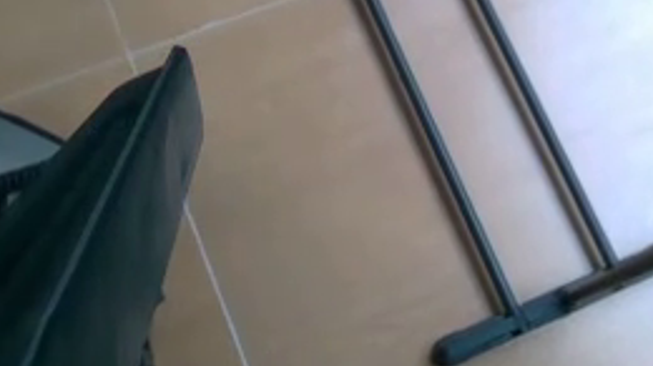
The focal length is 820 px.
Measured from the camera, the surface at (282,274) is 1.169 metres away.
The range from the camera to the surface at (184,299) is 1.158 metres.
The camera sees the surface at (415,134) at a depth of 1.206 metres.
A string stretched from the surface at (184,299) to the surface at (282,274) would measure 0.136 metres.
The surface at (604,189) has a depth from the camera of 1.152 metres.
